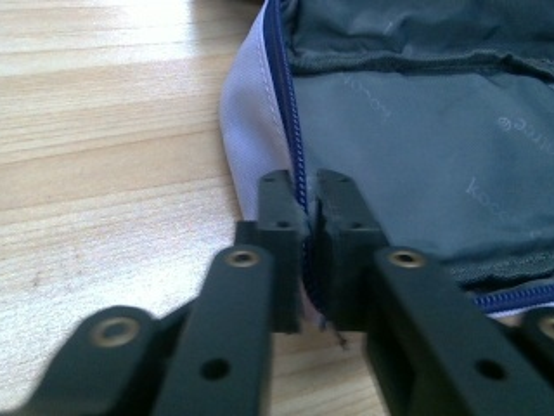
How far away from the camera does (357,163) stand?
127 mm

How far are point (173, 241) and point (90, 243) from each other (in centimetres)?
2.4

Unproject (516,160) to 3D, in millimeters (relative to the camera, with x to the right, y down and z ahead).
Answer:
(99, -20, 153)

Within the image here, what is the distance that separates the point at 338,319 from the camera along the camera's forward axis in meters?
0.080

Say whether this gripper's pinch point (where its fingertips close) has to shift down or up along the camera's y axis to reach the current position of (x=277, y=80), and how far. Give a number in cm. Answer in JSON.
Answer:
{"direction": "up", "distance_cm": 2.8}

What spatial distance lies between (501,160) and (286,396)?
0.399 feet

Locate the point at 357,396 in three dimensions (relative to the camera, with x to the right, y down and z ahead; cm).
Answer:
(2.3, 5.4, 10.8)

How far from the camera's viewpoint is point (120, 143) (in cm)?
12.6

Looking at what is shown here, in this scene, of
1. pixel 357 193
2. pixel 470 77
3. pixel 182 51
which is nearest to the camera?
pixel 357 193

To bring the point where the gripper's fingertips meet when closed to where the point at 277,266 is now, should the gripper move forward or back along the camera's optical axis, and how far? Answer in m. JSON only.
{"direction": "back", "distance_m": 0.031}

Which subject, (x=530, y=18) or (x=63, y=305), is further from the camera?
(x=530, y=18)

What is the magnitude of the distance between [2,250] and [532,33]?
232 millimetres

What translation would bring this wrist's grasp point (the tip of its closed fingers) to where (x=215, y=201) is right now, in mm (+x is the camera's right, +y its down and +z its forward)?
(-26, 3, 17)

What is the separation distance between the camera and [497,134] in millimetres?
158

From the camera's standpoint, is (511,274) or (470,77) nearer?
(511,274)

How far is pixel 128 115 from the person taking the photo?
0.132 metres

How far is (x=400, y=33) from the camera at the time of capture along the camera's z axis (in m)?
0.160

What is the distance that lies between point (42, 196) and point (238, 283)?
0.270 feet

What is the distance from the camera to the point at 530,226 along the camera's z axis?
0.442ft

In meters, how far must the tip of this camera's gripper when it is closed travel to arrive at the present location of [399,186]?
0.041

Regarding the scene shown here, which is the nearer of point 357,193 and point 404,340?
point 404,340

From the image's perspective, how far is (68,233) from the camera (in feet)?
0.362

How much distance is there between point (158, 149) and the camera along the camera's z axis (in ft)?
0.422

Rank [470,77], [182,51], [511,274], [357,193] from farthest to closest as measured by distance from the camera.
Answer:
1. [470,77]
2. [182,51]
3. [511,274]
4. [357,193]

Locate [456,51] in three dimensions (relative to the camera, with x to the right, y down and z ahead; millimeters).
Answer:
(83, -73, 173)

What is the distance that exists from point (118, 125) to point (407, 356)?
0.377 ft

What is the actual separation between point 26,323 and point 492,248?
0.461 ft
